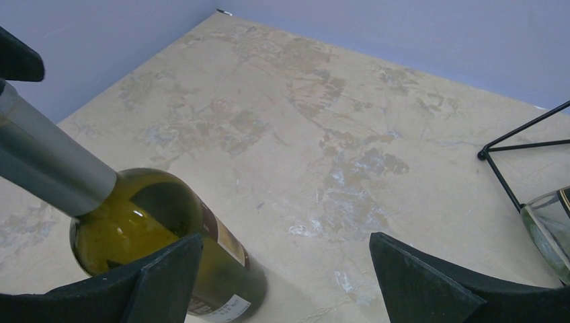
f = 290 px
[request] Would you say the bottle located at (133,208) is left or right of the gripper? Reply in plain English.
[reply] The bottle located at (133,208) lies to the gripper's left.
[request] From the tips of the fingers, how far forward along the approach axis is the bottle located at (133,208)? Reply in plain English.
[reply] Looking down the gripper's axis, the fingertips are behind the bottle located at (133,208) by 0.014 m.
